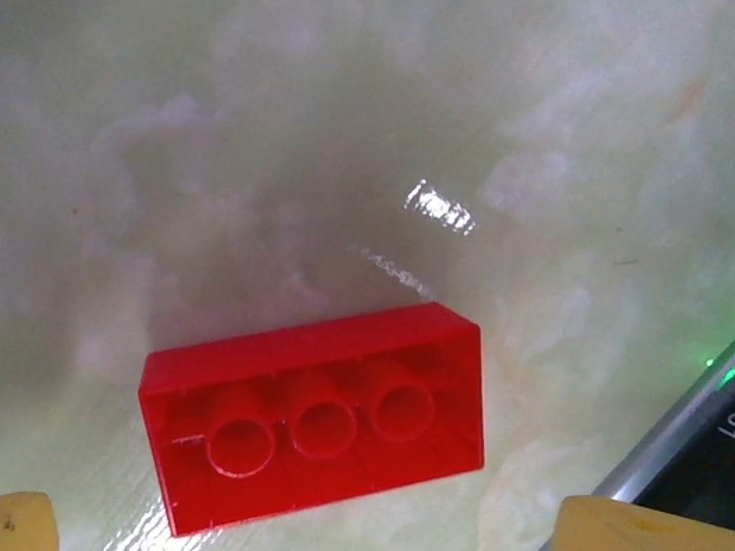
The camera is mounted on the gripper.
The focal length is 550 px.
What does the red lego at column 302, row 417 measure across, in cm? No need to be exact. 4 cm.
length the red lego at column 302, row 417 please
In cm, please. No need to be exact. 6 cm.
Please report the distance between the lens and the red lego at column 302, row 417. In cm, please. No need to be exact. 11 cm.
